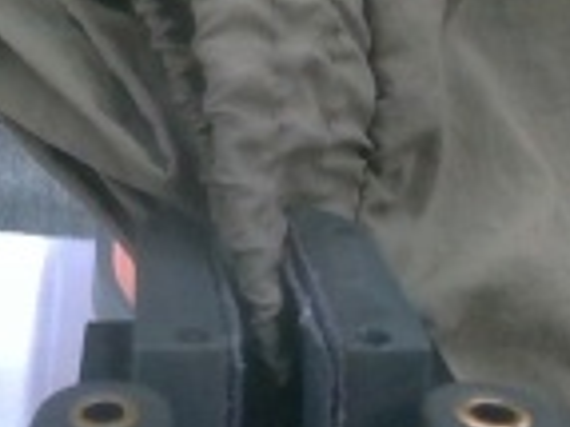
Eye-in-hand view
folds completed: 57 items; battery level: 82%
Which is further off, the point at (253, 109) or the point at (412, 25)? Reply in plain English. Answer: Between the point at (412, 25) and the point at (253, 109), the one that lies farther from the camera is the point at (412, 25).
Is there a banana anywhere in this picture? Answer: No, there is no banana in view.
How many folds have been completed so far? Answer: 57 items have been folded so far.
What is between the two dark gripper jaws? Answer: a gathered bit of fabric
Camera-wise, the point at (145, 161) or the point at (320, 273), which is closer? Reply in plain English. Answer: Of the point at (145, 161) and the point at (320, 273), nearest the camera position is the point at (320, 273).
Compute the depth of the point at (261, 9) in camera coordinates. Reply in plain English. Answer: In this image, the depth of the point at (261, 9) is roughly 0.105 m.
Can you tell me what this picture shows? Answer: A dark two-jawed gripper is seen up close with bunched, olive-brown fabric between and beyond its jaws.
